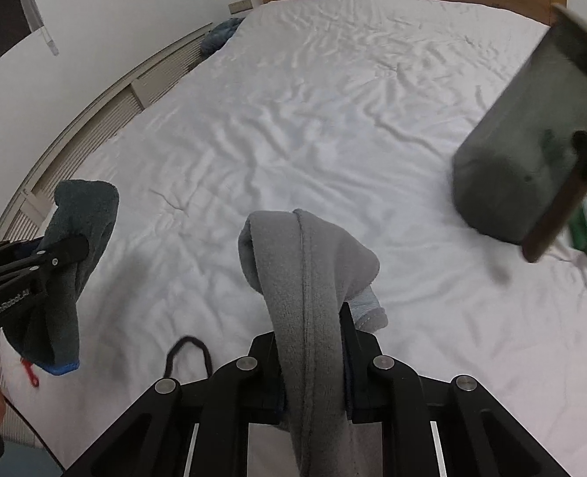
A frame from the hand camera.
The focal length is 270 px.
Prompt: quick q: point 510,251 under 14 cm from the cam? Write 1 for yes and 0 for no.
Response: 0

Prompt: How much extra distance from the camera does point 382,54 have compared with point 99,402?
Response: About 31.1 cm.

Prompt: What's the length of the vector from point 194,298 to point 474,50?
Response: About 86.8 cm.

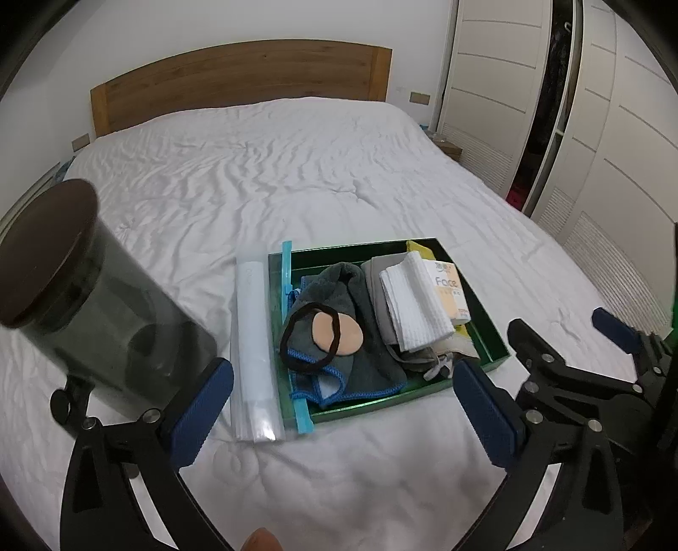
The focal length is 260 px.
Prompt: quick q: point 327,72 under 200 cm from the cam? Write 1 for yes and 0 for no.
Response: 1

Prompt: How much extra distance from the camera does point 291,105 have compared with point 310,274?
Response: About 54.0 cm.

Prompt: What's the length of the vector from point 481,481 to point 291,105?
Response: About 125.5 cm.

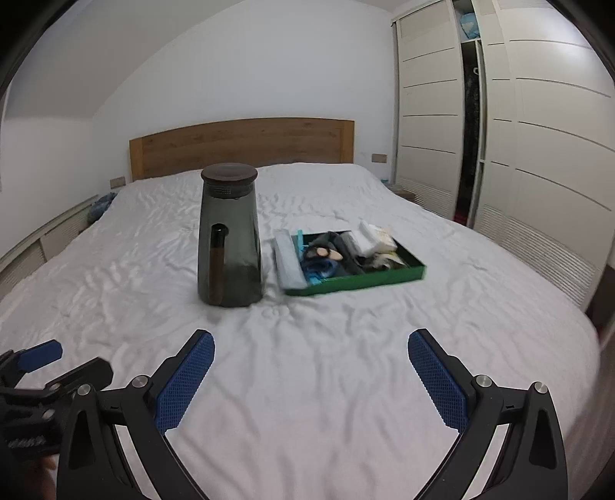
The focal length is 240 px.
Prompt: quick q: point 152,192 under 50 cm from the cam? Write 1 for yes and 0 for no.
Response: 0

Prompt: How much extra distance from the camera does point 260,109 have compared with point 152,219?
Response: About 67.8 cm.

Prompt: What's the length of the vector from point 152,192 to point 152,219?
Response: About 47.9 cm.

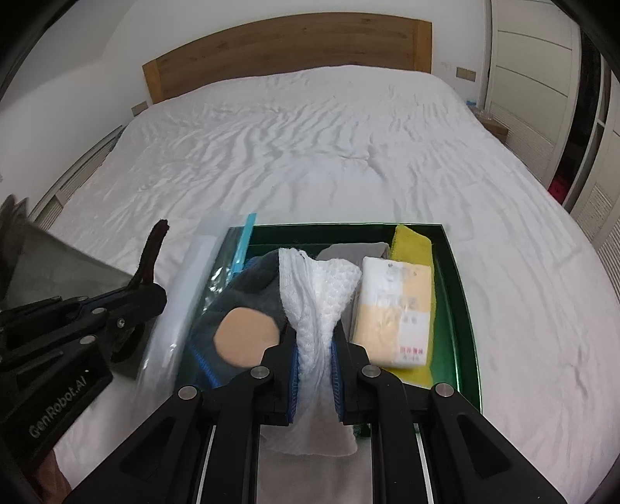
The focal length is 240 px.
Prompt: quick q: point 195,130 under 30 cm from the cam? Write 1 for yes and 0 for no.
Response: 0

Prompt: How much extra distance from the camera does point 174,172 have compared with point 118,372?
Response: About 28.3 cm.

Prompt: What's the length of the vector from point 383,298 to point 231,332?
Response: About 12.5 cm.

